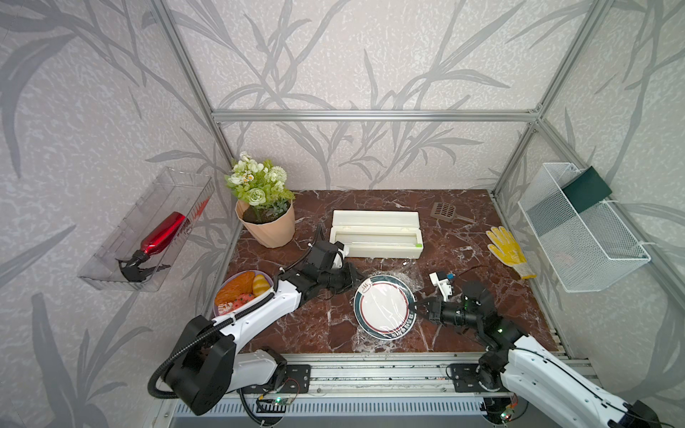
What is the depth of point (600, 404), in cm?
44.8
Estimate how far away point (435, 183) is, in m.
1.248
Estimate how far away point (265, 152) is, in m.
1.107
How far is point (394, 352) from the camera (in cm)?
80.0
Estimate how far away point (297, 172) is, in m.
1.190
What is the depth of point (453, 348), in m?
0.805
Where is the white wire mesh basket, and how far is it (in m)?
(597, 251), 0.613 m
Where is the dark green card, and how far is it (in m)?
(587, 189), 0.742 m
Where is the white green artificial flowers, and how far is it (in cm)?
(258, 186), 85.6 cm
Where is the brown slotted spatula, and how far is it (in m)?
(446, 212), 1.122 m
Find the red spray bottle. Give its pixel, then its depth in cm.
(169, 228), 65.5 cm
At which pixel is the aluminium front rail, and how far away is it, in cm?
(360, 374), 76.3 cm
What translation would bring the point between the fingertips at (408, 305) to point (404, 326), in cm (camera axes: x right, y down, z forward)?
-1.6, 4.5, -3.1
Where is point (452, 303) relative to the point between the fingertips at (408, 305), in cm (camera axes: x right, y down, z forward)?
10.7, -2.7, -6.2
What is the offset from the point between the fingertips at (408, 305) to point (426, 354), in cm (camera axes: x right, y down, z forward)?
6.8, 17.2, 5.8
